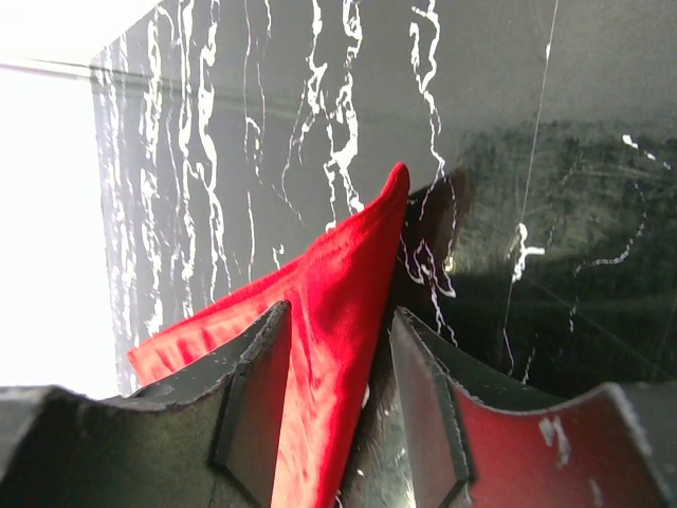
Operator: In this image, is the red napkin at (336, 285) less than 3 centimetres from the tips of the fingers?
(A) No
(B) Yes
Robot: B
